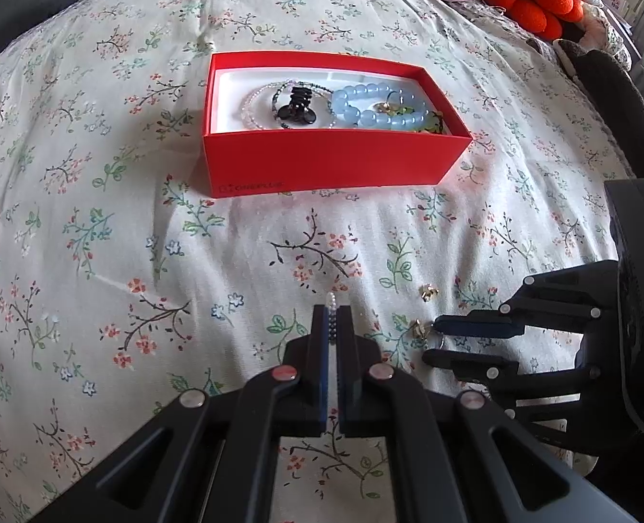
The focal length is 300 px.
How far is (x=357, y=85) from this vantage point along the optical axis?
0.19 m

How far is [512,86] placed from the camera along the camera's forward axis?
13.22 inches

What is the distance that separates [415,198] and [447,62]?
0.846 ft

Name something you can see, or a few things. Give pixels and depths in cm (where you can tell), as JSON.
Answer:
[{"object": "black hair clip", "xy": [298, 107], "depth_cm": 16.4}, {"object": "red box", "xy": [334, 164], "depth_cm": 17.7}, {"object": "blue bead bracelet", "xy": [382, 107]}]

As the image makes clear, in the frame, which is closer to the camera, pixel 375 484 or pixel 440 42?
pixel 375 484

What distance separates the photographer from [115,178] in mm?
165

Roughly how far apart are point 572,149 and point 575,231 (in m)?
0.18

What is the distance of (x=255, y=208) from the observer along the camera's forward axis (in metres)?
0.18

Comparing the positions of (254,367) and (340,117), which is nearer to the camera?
(254,367)

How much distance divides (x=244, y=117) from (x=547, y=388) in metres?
0.24

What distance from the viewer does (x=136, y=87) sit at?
0.20 metres

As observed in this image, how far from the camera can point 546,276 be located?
0.15m

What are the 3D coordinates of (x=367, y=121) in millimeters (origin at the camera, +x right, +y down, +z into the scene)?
(30, -94, 181)

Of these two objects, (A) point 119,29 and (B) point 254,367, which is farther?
(A) point 119,29

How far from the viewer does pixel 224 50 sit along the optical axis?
0.774 ft

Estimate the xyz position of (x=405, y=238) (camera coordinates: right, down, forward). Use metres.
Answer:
(0.057, -0.016, 0.197)

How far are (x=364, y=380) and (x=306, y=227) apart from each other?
12.1 centimetres

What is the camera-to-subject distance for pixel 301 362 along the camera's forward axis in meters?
0.09
